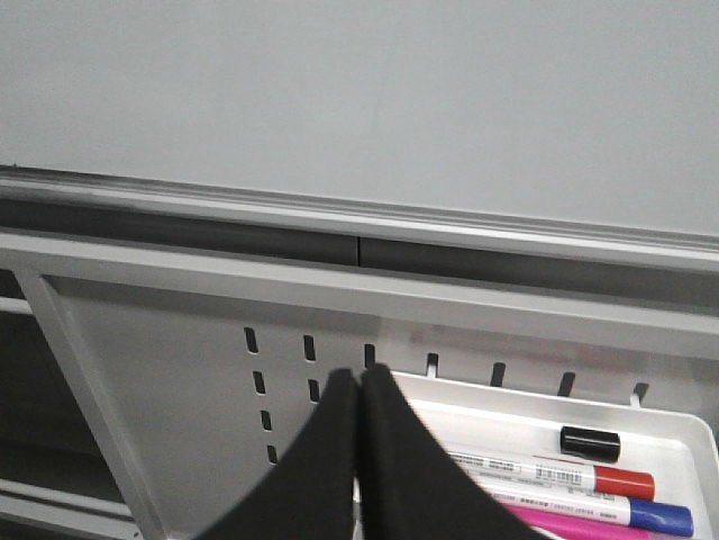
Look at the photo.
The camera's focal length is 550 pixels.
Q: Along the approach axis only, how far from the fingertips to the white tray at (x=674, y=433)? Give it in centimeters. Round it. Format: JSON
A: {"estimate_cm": 17}
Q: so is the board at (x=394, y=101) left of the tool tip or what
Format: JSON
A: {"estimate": false}
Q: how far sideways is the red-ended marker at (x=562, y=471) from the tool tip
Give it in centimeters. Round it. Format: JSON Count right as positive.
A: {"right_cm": 11}
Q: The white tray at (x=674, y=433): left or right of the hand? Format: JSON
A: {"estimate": "right"}
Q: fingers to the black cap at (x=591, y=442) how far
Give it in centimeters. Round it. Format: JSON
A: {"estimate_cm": 26}
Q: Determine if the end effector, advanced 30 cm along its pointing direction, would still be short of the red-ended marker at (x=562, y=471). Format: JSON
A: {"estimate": false}
